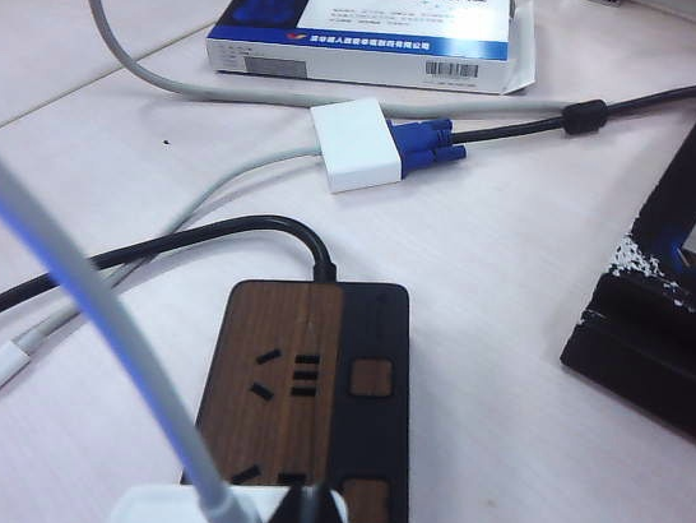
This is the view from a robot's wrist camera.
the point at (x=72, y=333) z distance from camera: 9.2 in
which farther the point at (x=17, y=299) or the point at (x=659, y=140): The point at (x=659, y=140)
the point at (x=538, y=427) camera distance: 7.9 in
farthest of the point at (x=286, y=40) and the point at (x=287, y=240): The point at (x=286, y=40)
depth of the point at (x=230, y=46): 12.9 in
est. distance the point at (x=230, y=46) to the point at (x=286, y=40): 1.3 in
